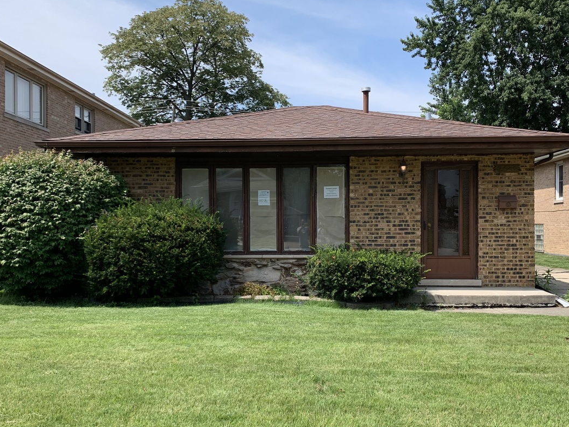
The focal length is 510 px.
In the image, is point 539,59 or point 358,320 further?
point 539,59

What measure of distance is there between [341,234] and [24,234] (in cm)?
530

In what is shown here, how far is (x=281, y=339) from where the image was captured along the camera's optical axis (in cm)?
565

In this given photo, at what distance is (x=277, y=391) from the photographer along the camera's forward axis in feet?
12.8

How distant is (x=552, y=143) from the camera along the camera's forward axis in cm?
857

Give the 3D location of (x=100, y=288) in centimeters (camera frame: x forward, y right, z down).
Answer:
(834, -301, 123)

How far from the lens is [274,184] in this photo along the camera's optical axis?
31.7 ft

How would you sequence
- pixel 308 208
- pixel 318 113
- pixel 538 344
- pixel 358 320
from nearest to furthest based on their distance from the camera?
pixel 538 344, pixel 358 320, pixel 308 208, pixel 318 113

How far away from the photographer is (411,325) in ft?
21.3

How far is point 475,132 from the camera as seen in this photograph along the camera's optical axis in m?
9.18

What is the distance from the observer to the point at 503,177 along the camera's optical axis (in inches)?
360

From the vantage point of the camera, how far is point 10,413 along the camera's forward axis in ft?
11.4

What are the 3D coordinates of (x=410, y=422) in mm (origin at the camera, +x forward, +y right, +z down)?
(3331, 837, 1390)

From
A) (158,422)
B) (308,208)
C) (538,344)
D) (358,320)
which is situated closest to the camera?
(158,422)

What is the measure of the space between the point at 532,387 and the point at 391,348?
4.91 feet

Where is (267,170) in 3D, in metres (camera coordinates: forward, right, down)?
(9.70, -0.33, -0.81)

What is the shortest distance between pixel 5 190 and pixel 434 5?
25277mm

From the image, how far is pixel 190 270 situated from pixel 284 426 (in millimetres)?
5240

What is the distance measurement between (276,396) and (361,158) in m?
6.21

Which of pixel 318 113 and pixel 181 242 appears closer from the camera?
pixel 181 242

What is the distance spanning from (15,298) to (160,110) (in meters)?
30.4

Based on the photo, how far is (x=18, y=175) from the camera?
8370 mm

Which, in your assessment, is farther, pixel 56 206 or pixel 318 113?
pixel 318 113
